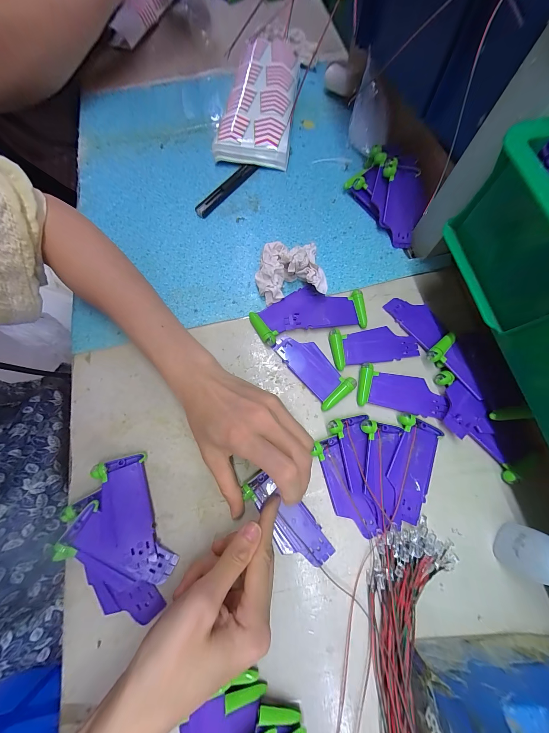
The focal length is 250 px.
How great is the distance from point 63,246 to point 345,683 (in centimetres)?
43.0

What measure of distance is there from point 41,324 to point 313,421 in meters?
0.501

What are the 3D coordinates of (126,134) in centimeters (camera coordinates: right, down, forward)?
(-21.5, -33.6, 36.7)

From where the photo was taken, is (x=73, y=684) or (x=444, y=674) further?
(x=73, y=684)

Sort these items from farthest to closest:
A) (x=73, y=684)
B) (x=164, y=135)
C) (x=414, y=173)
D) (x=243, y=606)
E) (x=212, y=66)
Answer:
(x=212, y=66) → (x=164, y=135) → (x=414, y=173) → (x=73, y=684) → (x=243, y=606)

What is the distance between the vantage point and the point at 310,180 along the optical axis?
343 mm

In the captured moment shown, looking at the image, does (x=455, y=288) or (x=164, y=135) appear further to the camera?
(x=164, y=135)

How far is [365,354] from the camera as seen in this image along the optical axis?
26.9 centimetres

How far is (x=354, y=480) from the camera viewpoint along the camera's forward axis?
9.17 inches

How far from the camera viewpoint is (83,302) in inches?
11.17

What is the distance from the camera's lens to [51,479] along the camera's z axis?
28.3 cm

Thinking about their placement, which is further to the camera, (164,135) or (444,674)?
(164,135)

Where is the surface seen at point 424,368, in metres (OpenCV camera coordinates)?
(0.159, 0.003, 0.268)

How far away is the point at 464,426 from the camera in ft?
0.778

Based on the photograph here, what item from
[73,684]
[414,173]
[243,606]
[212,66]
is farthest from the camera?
[212,66]

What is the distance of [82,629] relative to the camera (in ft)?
0.666

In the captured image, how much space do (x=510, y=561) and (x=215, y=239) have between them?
0.423 m

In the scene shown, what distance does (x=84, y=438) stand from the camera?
0.811 feet

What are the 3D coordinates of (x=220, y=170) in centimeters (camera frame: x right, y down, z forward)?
(-7.5, -27.0, 34.8)

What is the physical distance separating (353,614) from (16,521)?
1.096 ft

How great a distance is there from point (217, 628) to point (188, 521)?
0.085m

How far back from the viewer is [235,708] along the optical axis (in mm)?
184

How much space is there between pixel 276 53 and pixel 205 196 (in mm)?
271
